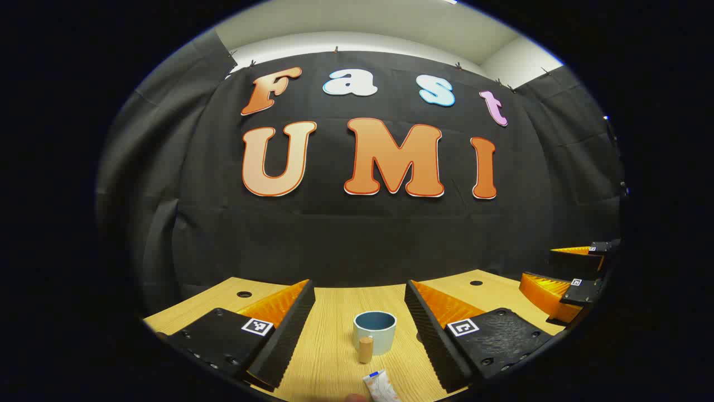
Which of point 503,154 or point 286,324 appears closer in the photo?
point 286,324

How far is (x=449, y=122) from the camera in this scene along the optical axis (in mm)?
622

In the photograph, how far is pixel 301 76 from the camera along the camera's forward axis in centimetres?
59.9

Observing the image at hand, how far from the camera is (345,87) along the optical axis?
0.60 m

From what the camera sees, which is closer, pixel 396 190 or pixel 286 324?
pixel 286 324

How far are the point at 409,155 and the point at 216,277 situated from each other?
1.05 meters

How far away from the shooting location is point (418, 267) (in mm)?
633

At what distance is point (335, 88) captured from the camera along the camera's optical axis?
1.979ft

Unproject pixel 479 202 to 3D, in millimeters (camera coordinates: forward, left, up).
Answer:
(632, -521, 16)

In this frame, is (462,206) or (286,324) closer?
(286,324)

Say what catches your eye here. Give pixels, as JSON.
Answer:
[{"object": "wooden desktop", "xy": [329, 357]}, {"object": "toothpaste tube", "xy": [382, 387]}, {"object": "short wooden peg", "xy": [366, 349]}]

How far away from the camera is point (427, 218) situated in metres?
0.63

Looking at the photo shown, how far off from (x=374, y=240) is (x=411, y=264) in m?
0.19

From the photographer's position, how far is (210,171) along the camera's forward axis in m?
0.58

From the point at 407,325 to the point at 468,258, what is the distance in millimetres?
475

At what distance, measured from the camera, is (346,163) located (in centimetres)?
61.2

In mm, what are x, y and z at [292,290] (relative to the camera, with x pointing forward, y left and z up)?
(121, 51, -76)

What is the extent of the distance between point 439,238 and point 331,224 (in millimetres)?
416
